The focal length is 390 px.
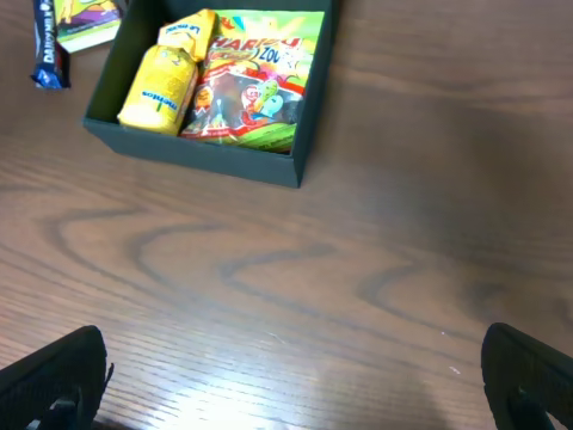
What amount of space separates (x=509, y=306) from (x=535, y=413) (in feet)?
1.044

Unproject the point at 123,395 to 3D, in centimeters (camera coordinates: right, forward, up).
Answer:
(-15.1, 35.7, -16.7)

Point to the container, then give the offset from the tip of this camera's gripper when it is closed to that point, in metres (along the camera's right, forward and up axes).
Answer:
(197, 153), offset (-0.083, 0.268, 0.092)

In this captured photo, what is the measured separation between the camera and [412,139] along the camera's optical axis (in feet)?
1.307

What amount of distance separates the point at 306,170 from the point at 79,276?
9.97 inches

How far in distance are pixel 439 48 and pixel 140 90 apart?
1.050 ft

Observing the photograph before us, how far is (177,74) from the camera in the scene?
1.239 feet

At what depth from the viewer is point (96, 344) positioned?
0.095 m

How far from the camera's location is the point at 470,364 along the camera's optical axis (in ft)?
1.120

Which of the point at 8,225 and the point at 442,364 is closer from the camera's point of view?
the point at 442,364

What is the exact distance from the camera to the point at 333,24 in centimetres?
41.3

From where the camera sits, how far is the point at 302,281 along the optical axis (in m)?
0.371

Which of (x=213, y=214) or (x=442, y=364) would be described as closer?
(x=442, y=364)

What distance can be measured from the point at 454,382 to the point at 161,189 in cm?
33.5

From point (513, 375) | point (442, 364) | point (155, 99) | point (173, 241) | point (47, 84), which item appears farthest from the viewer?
point (47, 84)

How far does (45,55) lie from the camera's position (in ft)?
1.414

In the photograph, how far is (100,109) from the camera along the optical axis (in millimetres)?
366

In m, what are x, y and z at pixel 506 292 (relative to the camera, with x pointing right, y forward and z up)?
(0.203, 0.354, -0.071)
